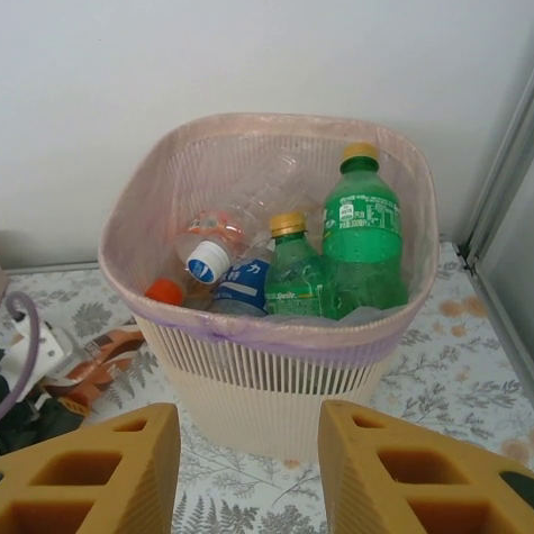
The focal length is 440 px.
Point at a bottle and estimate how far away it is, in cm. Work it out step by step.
Pixel: (361, 231)
Edges: (324, 232), (400, 225)
Size in pixels = √((400 − 324)² + (232 − 225)²) = 76 px
Physical size ≈ 5.7 cm
Distance from the camera = focal length × physical size / size in pixels = 440 × 5.7 / 76 = 33.0 cm
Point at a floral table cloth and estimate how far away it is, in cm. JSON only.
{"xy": [451, 382], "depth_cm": 55.3}
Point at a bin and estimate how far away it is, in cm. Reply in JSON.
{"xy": [253, 379], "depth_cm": 32.8}
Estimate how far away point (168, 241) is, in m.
0.443
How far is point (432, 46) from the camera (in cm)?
53.4
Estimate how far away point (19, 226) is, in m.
0.716
